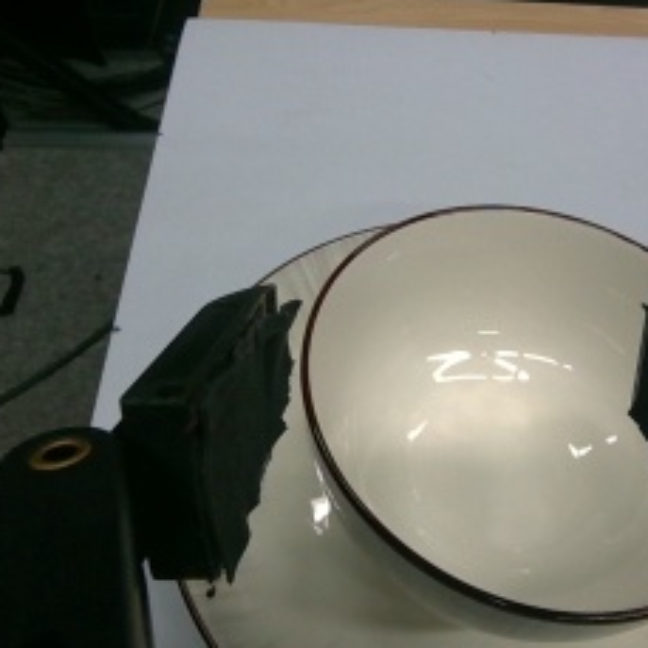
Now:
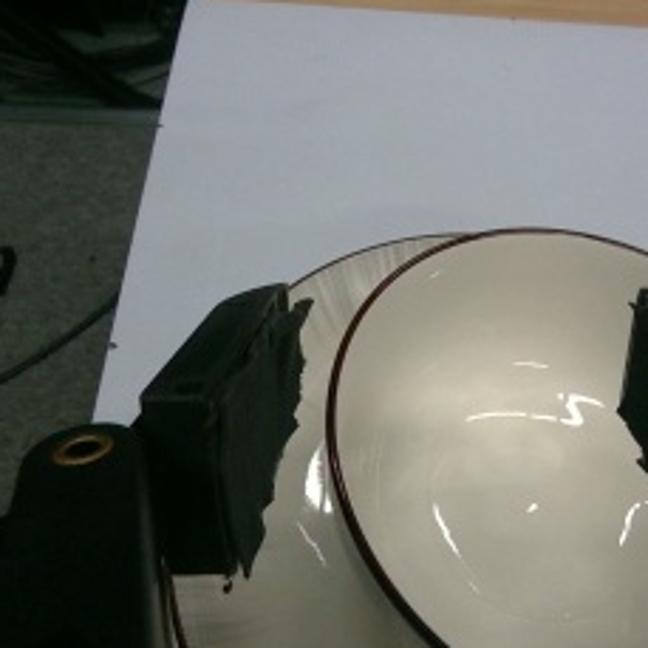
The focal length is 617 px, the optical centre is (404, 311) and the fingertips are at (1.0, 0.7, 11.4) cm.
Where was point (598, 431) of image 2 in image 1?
[569, 395]
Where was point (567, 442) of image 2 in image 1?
[535, 406]
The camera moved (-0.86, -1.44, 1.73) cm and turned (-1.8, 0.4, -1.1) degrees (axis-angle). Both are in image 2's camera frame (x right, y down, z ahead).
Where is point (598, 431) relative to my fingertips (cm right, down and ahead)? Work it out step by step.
Match in image 1: (569, 395)
Lens distortion: small
Without the rotation = (569, 395) rotated by (1.8, -0.4, 1.1) degrees = (562, 378)
Disparity in y = 378 - 431 = -53 px
Pixels from centre = 378 - 311 = 67 px
Depth = (focal length · move down - pixels from centre · move ahead) / disparity = (617 · (-1.44) - 67 · 1.73) / (-53) = (-888.48 - 115.91) / (-53) = -1004.39 / (-53) = 19.0 cm
Right of the camera = (x - centre x) · depth / focal length = (598 - 404) · 19.0 / 617 = 6.0 cm
Down from the camera = (y - centre y) · depth / focal length = (431 - 311) · 19.0 / 617 = 3.7 cm
From the fingertips = (right, down, depth) - fingertips = (6.0, 3.7, 19.0) - (1.0, 0.7, 11.4) = (5.0, 3.0, 7.6) cm
Between the fingers? no
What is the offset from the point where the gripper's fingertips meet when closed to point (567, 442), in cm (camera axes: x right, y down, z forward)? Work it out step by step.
Match in image 1: (535, 406)
Lens distortion: small
Without the rotation = (535, 406) rotated by (1.8, -0.4, 1.1) degrees = (528, 389)
Disparity in y = 389 - 442 = -53 px
Pixels from centre = 389 - 311 = 78 px
Depth = (focal length · move down - pixels from centre · move ahead) / disparity = (617 · (-1.44) - 78 · 1.73) / (-53) = (-888.48 - 134.94) / (-53) = -1023.42 / (-53) = 19.3 cm
Right of the camera = (x - centre x) · depth / focal length = (567 - 404) · 19.3 / 617 = 5.1 cm
Down from the camera = (y - centre y) · depth / focal length = (442 - 311) · 19.3 / 617 = 4.1 cm
From the fingertips = (right, down, depth) - fingertips = (5.1, 4.1, 19.3) - (1.0, 0.7, 11.4) = (4.1, 3.4, 7.9) cm
Between the fingers? no
